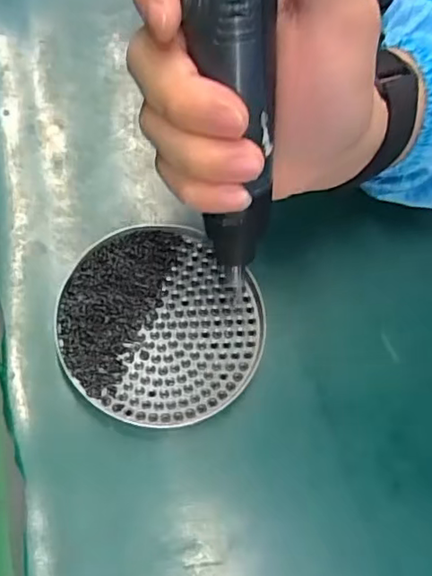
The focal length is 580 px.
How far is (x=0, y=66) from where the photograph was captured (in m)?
0.371

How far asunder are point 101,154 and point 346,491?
0.248 meters

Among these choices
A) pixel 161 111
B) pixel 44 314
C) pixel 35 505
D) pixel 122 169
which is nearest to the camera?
pixel 161 111

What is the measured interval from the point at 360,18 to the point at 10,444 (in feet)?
0.845

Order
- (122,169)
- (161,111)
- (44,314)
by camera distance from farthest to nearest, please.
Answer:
1. (122,169)
2. (44,314)
3. (161,111)

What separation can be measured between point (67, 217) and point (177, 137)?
0.463ft

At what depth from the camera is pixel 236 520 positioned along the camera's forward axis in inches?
12.08

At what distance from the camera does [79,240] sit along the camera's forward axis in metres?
0.344

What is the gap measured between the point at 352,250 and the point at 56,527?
23.6 centimetres

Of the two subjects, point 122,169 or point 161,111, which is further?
point 122,169

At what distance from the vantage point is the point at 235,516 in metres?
0.307

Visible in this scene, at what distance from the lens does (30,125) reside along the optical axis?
0.363 meters

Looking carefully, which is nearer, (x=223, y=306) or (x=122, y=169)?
(x=223, y=306)

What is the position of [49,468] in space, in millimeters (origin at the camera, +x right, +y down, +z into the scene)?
(-90, 97, 297)

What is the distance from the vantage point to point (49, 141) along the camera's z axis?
0.362 m

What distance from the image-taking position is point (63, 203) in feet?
1.151

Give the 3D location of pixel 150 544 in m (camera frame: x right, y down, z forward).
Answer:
(-0.036, 0.136, 0.296)

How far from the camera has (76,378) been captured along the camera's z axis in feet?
0.999

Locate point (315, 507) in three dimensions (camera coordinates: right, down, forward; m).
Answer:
(0.053, 0.121, 0.315)

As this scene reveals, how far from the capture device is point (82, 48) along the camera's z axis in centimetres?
39.0

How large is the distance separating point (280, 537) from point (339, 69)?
0.759ft

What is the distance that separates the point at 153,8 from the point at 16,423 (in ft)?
0.704
